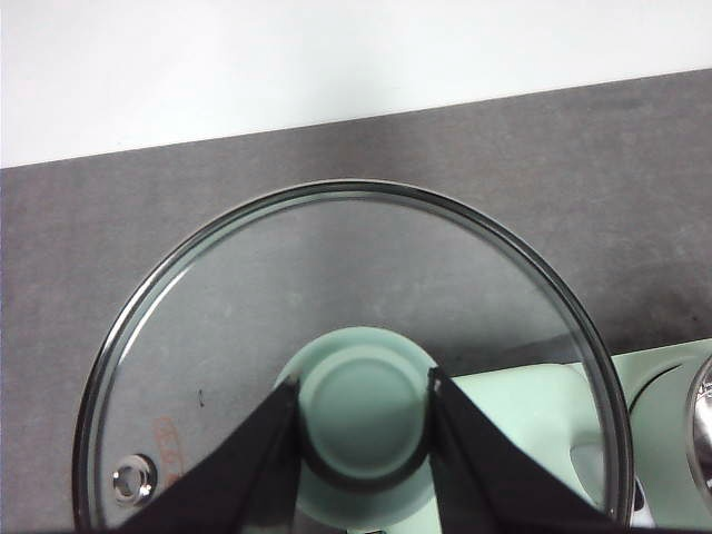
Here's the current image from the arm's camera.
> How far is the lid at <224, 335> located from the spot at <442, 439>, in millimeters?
391
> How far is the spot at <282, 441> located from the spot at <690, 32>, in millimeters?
652
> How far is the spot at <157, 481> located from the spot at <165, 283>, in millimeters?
65
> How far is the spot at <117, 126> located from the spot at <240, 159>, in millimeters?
125
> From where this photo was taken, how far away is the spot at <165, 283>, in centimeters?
16.6
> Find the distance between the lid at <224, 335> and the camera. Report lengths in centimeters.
46.3
